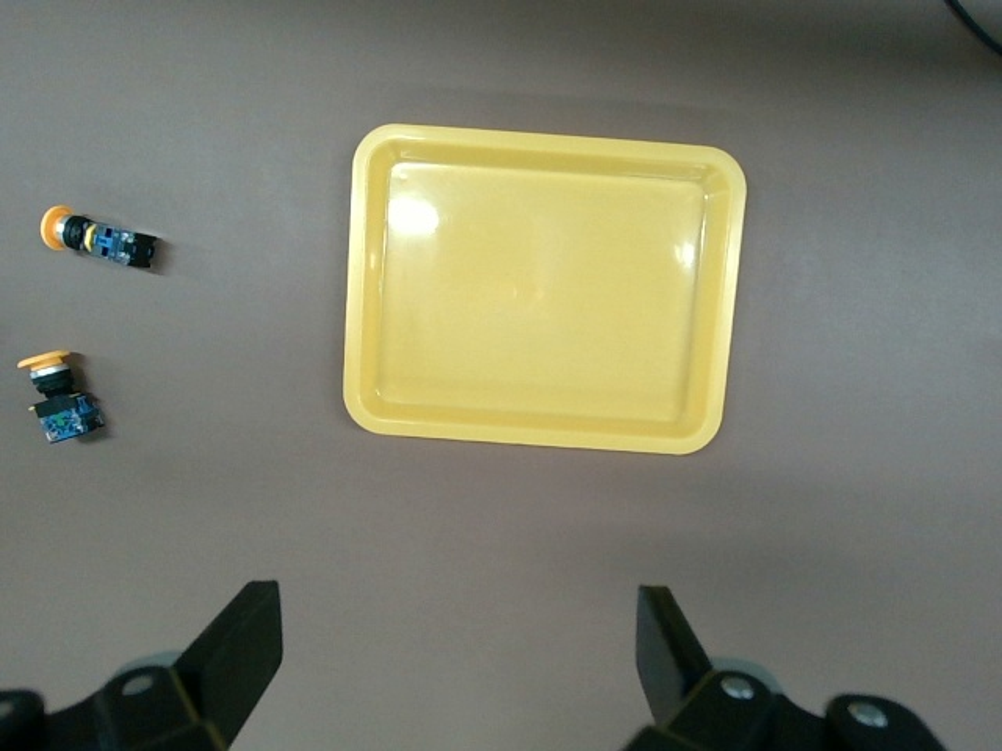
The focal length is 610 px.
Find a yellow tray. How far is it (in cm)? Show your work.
Pixel: (544, 288)
Edge pixels: (347, 276), (733, 303)
Apparent span = √((733 − 347)² + (303 − 276)²) = 387 px
Real span ≈ 33.8 cm
Distance from the camera = focal length × real span ÷ apparent span = 610 × 33.8 ÷ 387 = 53.3 cm
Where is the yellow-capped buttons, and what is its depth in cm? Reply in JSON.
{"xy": [55, 399], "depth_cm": 53.6}
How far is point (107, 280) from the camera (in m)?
0.55
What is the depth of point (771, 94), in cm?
52.8
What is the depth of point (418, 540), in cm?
57.5
